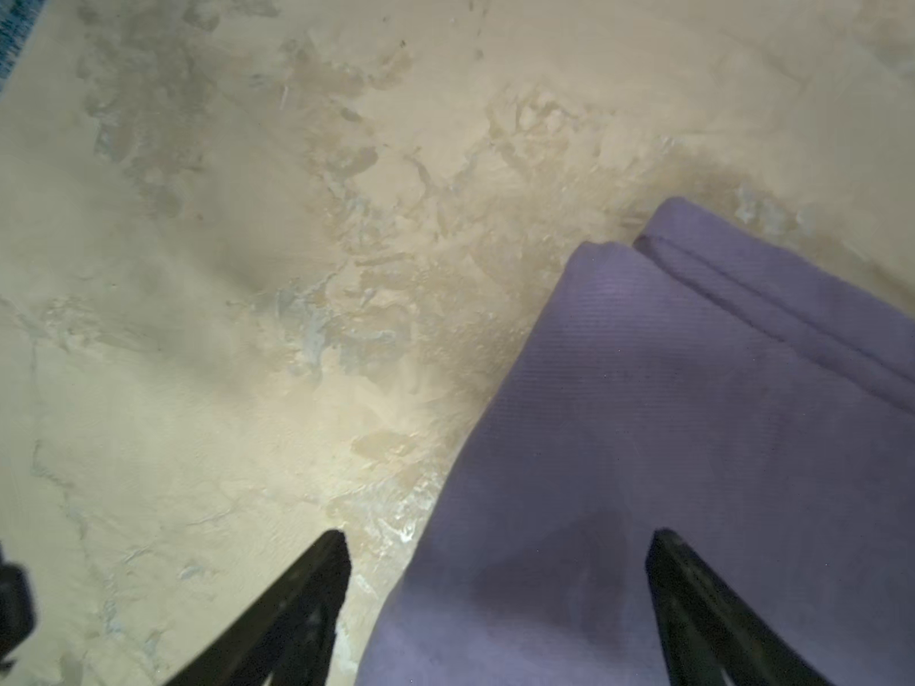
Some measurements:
<question>How far do I need to slide sideways to line up with the cloth near (724, 401), in inches?</question>
<answer>right by 2.8</answer>
<question>How far is the cloth near (724, 401) in front of your fingers, counting only the direction they point, in inches? Digits only.</question>
<answer>1.6</answer>
<question>From the wrist camera's point of view, how high or low is the cloth near (724, 401) relative to the gripper's aim, in inches?</question>
<answer>up by 0.6</answer>
